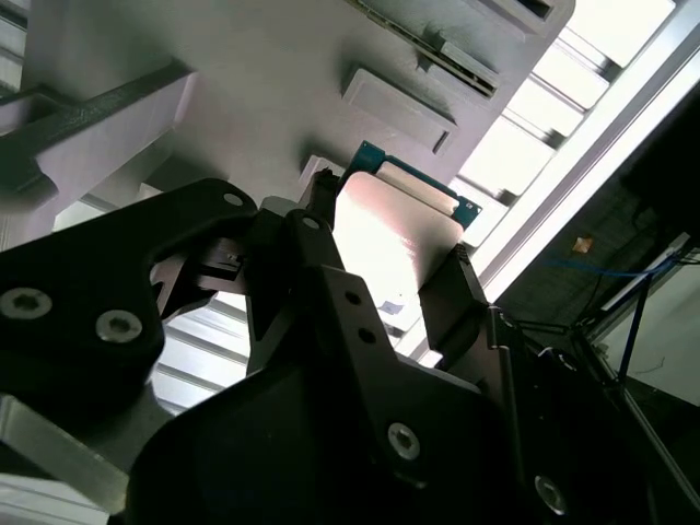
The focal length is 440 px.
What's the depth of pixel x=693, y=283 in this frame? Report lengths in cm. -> Looks like 112.0 centimetres.
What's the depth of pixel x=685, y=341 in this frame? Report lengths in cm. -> Looks like 123.6 centimetres.
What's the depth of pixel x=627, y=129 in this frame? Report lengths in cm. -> Looks like 22.6 centimetres.
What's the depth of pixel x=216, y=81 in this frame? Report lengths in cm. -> Looks like 21.1 centimetres.
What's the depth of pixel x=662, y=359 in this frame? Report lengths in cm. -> Looks like 127.7 centimetres.
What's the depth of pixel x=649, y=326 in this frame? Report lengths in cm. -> Looks like 119.9 centimetres.
